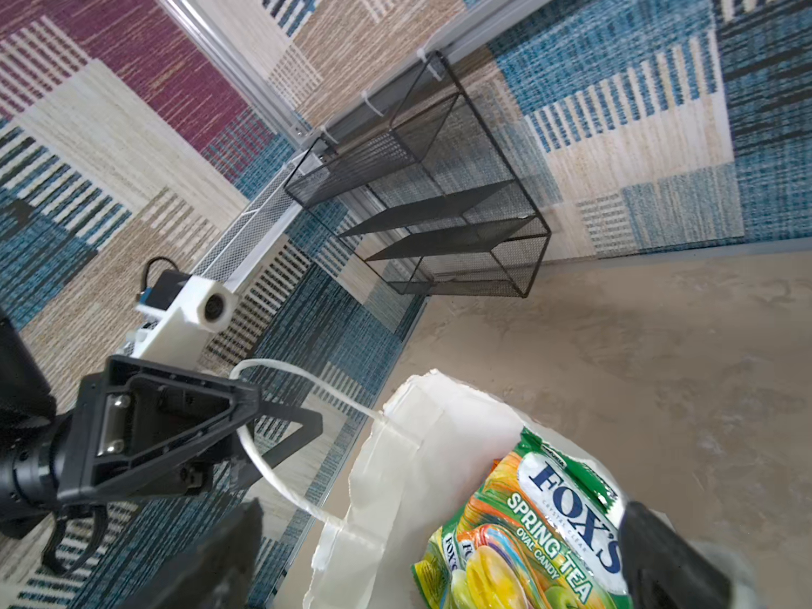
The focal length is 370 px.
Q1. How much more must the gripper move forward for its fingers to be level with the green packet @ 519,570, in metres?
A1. About 0.084 metres.

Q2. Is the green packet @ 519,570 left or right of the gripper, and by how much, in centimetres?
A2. Right by 5.5 centimetres.

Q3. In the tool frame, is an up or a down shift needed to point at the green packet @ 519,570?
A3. Down.

